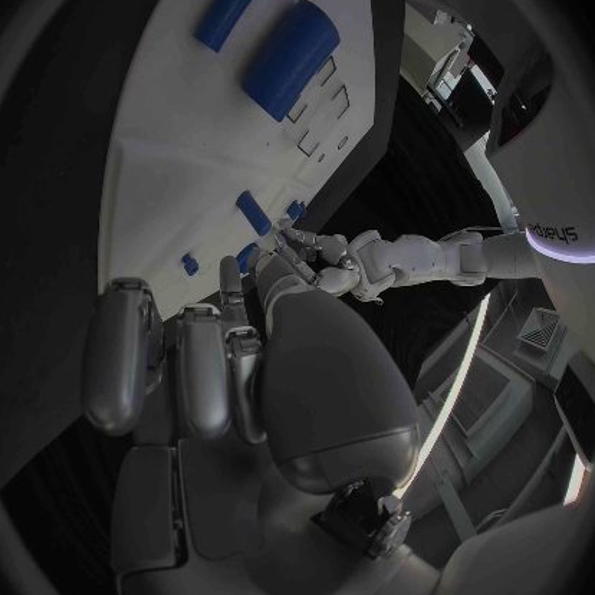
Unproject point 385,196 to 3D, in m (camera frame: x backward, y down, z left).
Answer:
(-1.243, -0.572, -0.635)

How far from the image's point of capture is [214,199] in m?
0.141

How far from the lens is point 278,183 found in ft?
0.743

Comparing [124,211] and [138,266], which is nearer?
[124,211]

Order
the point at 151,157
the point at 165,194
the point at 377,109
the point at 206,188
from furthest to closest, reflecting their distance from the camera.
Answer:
1. the point at 377,109
2. the point at 206,188
3. the point at 165,194
4. the point at 151,157

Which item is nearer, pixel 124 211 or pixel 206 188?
pixel 124 211

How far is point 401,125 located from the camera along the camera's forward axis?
1.110 m

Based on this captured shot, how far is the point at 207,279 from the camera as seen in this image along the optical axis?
0.273 m

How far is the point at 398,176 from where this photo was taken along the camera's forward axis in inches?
47.48

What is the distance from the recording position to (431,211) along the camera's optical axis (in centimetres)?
123.0

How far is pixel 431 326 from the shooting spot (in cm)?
132.1

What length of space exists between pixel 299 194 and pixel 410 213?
1310 millimetres

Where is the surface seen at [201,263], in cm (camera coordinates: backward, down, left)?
(-19.9, -3.1, 10.6)

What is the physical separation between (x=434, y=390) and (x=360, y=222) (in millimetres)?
2362

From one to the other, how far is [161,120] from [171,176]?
29 millimetres

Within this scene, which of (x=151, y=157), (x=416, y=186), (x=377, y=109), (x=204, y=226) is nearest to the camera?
(x=151, y=157)

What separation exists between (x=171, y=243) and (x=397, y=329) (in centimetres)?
151.5

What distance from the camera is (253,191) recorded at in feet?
0.586

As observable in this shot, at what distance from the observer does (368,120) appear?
285 millimetres

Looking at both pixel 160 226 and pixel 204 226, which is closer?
pixel 160 226

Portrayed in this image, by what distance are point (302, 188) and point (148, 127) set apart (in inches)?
10.19

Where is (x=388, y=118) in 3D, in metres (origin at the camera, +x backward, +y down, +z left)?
(-0.363, -0.337, -0.224)

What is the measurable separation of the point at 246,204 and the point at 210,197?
38mm
